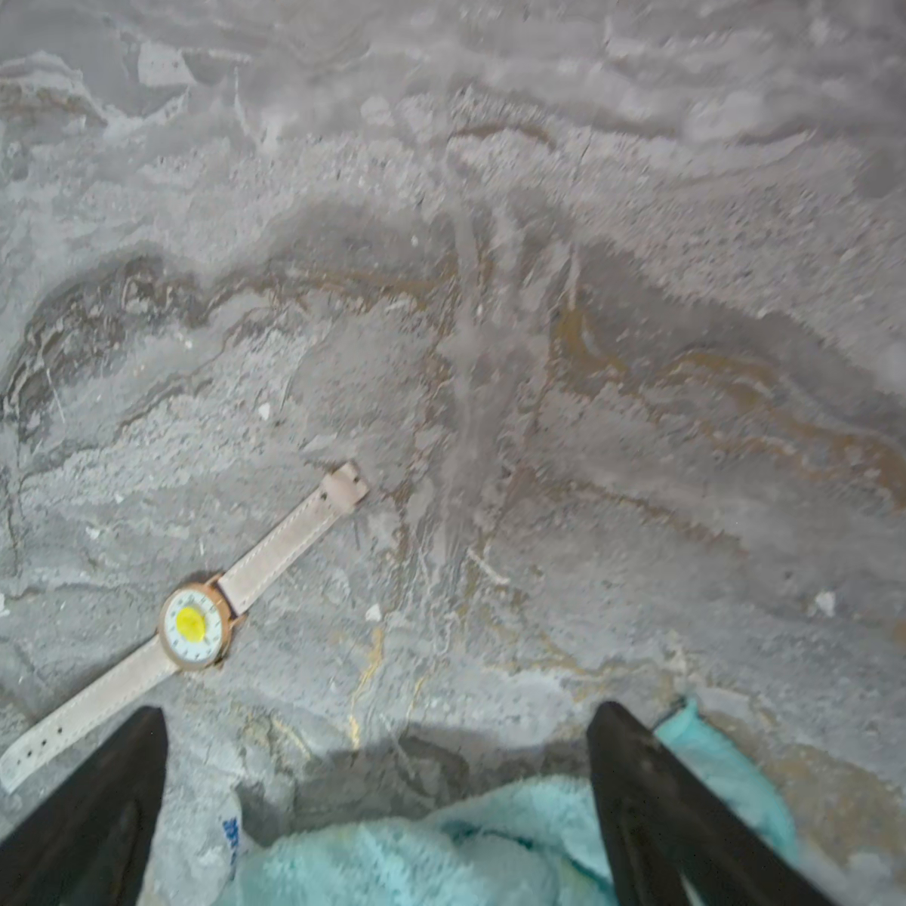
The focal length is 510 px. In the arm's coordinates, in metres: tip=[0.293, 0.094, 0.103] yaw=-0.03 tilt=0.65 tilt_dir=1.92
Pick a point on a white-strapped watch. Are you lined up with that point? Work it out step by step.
White-strapped watch: pixel (195, 623)
Going straight down, the gripper lands at: (465, 634)
Error right in the image ≈ -0.106 m
Error up in the image ≈ 0.000 m
Image right, in the arm's axes = (cos(yaw), sin(yaw)) = (cos(-0.03), sin(-0.03)) = (1.000, -0.030)
Image up, in the arm's axes = (-sin(yaw), cos(yaw)) = (0.030, 1.000)
Move = error right × image right + error up × image up = -0.106 × (1.000, -0.030) + 0.000 × (0.030, 1.000) = (-0.106, 0.003) m
Goal = tip + move = (0.293, 0.094) + (-0.106, 0.003) = (0.187, 0.097) m
Length of the move = √((-0.106)² + 0.003²) = 0.106 m
Lined up (within 0.02 m)? 0.106 ≥ 0.02, so no
